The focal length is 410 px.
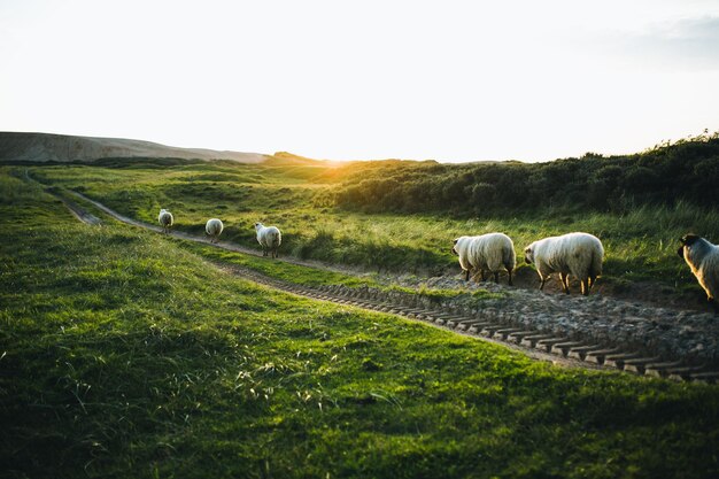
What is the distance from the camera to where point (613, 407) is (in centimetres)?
553

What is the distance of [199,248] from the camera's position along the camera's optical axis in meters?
24.7

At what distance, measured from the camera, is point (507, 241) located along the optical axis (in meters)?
14.2

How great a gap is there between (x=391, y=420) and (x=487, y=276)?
10.9 m

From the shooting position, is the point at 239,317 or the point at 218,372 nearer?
the point at 218,372

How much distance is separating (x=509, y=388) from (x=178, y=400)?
5.01 metres

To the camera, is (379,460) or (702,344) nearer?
(379,460)

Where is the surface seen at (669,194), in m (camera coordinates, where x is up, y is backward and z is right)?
(2.21, -20.38, 15.28)

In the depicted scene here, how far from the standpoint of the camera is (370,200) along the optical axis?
1458 inches

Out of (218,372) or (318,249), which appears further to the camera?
(318,249)

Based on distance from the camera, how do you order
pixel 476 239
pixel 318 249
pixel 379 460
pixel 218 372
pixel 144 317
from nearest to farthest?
pixel 379 460, pixel 218 372, pixel 144 317, pixel 476 239, pixel 318 249

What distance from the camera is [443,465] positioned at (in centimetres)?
485

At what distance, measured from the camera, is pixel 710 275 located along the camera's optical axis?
380 inches

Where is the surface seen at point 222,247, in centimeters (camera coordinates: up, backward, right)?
(-51, -2595, -863)

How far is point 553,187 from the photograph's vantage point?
26188 millimetres

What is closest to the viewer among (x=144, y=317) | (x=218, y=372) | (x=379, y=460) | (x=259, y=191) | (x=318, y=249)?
(x=379, y=460)

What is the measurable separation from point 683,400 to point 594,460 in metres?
1.72

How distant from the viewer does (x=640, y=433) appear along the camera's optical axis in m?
5.03

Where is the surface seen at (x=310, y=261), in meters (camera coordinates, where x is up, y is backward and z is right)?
(-1.13, -21.36, -2.53)

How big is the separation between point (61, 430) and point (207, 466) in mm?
2262

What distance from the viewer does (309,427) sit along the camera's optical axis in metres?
5.62

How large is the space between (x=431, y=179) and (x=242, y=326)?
27.9 meters

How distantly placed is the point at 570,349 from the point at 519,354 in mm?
1073
